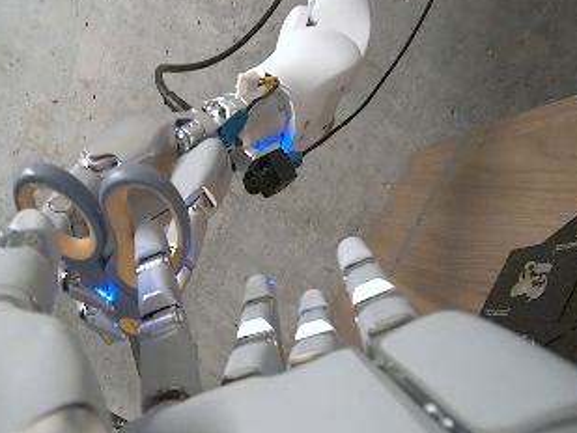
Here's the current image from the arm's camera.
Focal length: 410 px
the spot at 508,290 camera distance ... 0.393 m.
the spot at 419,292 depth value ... 0.543 m.
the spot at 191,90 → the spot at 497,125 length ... 0.538 m.
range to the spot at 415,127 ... 0.896 m.
